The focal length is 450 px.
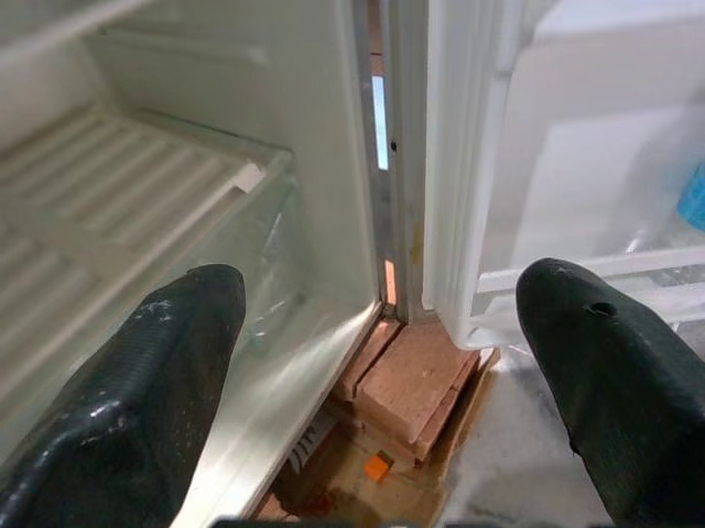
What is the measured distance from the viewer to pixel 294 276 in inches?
22.47

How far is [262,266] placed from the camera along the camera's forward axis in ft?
1.634

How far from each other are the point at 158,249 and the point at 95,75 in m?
0.289

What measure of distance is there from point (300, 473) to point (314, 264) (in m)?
0.347

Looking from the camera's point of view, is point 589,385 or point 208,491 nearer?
point 589,385

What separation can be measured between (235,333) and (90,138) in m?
0.465

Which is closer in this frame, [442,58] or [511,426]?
[442,58]

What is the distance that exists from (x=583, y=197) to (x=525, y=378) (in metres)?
0.430

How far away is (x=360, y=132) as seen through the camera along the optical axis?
406 millimetres

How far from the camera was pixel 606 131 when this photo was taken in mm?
394

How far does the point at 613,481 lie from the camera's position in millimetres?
71

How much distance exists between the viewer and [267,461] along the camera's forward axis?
1.582 ft

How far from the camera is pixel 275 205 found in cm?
47.4

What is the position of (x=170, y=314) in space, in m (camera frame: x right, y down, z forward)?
(-0.029, 0.008, 0.071)

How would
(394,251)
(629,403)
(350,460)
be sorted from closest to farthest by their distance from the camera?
1. (629,403)
2. (394,251)
3. (350,460)

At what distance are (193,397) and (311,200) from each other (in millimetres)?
442

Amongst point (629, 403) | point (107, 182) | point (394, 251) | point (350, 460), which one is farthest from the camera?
point (350, 460)

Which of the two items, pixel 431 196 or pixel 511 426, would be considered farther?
pixel 511 426

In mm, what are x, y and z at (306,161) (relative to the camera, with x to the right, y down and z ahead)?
(-50, -104, 460)

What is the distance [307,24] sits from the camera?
0.347m

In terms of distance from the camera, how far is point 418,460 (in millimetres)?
664

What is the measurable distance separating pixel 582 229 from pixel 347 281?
28.5cm

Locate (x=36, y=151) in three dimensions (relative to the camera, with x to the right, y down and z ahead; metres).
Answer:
(-0.325, -0.114, 0.456)
